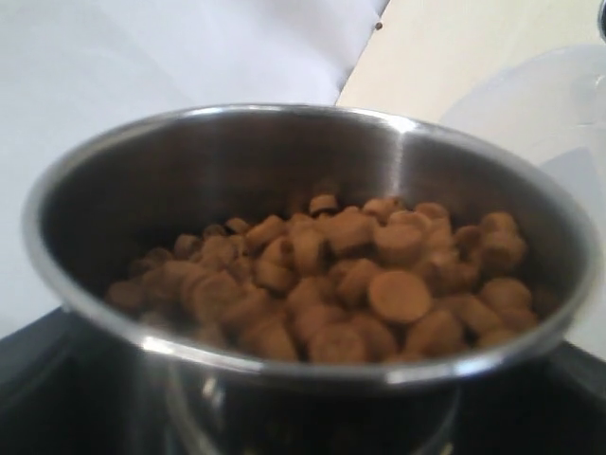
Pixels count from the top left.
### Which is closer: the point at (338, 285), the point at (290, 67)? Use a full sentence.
Between the point at (338, 285) and the point at (290, 67), the lens is nearest to the point at (338, 285).

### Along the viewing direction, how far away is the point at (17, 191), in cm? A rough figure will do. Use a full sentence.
The estimated depth of the point at (17, 191) from the camera is 30 cm.

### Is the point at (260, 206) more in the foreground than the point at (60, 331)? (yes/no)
No

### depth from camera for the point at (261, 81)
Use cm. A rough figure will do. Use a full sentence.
The distance from the camera to the point at (261, 81) comes out to 41 cm.

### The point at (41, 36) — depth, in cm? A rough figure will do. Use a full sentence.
The camera is separated from the point at (41, 36) by 29 cm.

